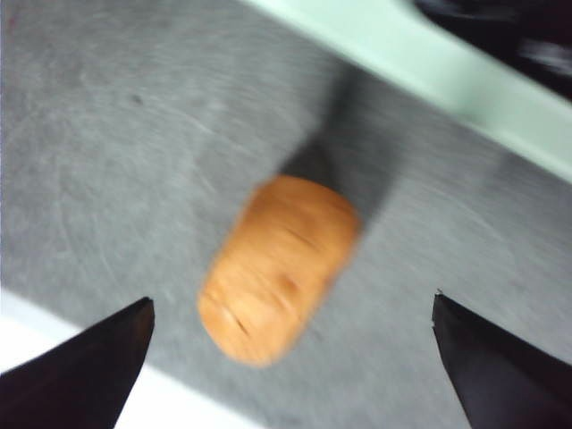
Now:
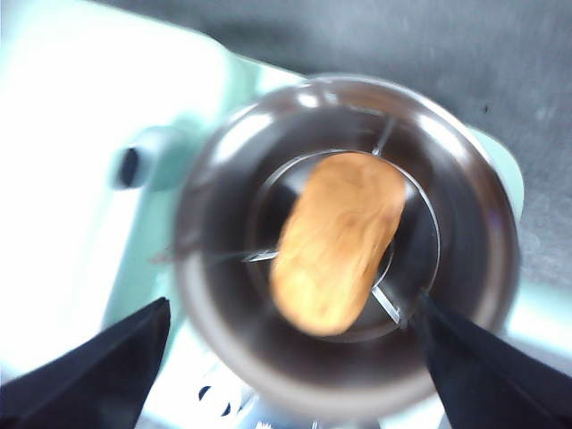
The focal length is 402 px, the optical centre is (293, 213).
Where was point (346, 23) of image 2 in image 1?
out of view
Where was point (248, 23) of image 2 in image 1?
out of view
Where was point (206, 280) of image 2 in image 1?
out of view
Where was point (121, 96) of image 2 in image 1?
out of view
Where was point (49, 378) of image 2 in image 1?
on the gripper
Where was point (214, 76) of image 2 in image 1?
out of view
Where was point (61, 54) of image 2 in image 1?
out of view
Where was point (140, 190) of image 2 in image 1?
out of view
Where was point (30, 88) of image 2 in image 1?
out of view
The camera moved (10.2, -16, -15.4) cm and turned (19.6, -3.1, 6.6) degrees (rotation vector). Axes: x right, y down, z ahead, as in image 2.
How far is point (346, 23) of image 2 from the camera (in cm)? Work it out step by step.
Match in image 1: out of view, so can't triangulate
Depth by eye: about 31.5 cm
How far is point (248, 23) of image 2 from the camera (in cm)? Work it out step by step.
Match in image 1: out of view, so can't triangulate
Depth by eye: about 33.2 cm
